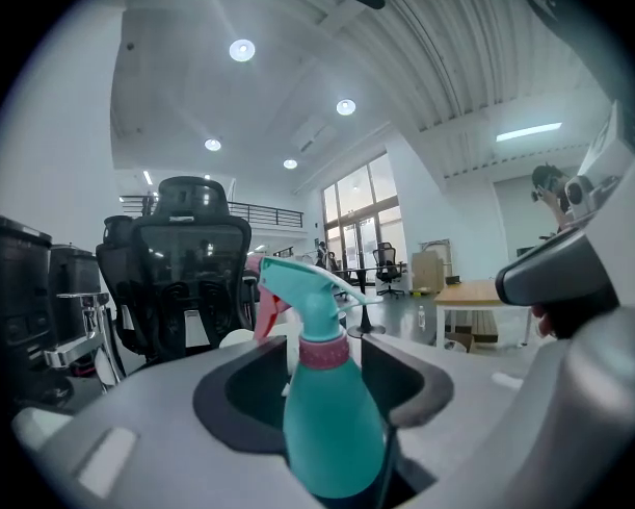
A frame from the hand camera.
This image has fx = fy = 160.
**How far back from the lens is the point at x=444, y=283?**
about 118.5 in

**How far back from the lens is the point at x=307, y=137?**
about 167.0 in

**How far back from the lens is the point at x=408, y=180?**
about 144.5 in

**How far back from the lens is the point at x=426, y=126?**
about 63.0 in

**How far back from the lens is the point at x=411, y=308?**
about 97.9 in

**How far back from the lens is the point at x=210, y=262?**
about 23.2 in

